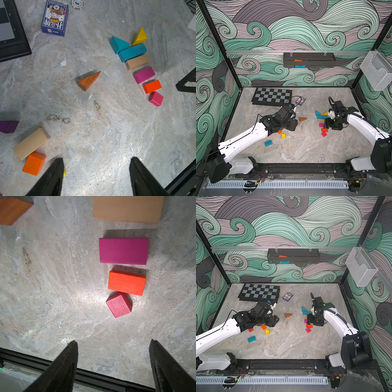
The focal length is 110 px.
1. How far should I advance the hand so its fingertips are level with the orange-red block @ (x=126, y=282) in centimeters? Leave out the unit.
8.0
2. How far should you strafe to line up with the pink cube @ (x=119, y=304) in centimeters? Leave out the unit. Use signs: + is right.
+1.1
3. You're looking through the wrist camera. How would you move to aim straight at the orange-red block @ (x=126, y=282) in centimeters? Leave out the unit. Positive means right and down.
+2.0, -3.2
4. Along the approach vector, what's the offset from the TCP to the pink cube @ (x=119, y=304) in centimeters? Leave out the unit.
8.0
